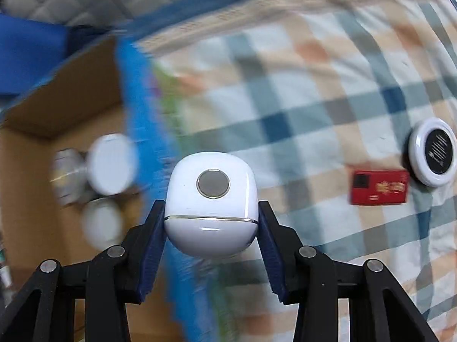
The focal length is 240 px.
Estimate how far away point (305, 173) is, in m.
0.227
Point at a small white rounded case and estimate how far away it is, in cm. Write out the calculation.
Pixel: (211, 214)
Edge pixels: (165, 205), (258, 205)
Span in the image = 258 - 165 = 93 px
True span ≈ 4.3 cm
Depth = focal length × true span / span in the image = 240 × 4.3 / 93 = 11.1 cm
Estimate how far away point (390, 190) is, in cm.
19.0
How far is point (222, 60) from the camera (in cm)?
26.3
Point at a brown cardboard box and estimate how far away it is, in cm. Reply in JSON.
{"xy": [75, 108], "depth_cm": 24.8}
